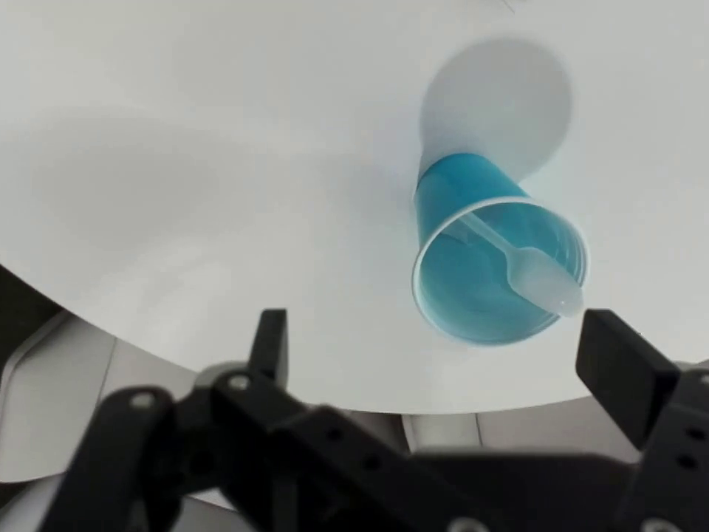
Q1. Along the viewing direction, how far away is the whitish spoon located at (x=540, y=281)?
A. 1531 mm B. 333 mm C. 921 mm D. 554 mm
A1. B. 333 mm

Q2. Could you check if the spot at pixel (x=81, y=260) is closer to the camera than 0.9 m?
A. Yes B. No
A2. A. Yes

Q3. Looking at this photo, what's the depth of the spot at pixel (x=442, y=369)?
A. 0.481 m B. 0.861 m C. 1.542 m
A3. A. 0.481 m

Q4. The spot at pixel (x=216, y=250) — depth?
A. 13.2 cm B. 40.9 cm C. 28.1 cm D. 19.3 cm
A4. B. 40.9 cm

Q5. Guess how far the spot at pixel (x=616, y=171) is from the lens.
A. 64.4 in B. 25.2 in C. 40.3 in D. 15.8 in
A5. D. 15.8 in

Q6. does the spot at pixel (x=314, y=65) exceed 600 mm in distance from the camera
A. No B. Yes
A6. A. No

